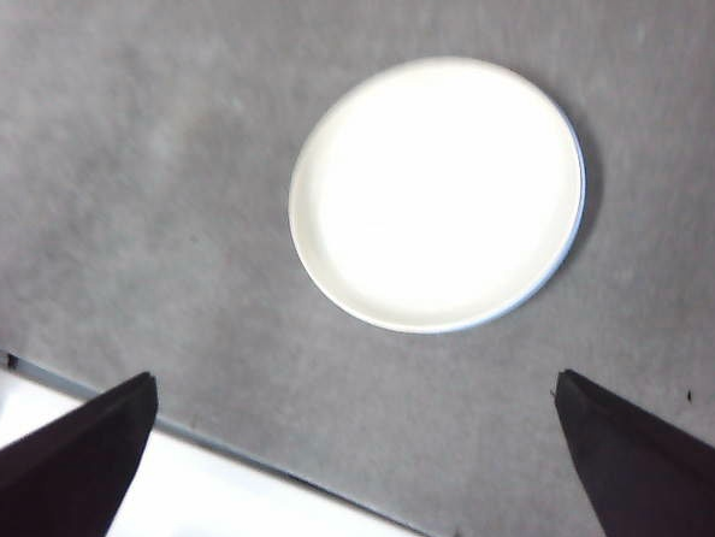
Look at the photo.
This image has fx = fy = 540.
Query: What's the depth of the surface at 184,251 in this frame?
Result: 48.0 centimeters.
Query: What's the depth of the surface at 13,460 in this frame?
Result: 8.4 centimeters.
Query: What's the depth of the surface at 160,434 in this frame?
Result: 44.8 centimeters.
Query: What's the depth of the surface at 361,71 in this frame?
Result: 45.4 centimeters.
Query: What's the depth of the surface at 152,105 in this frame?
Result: 53.8 centimeters.
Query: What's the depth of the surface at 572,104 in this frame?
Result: 38.2 centimeters.
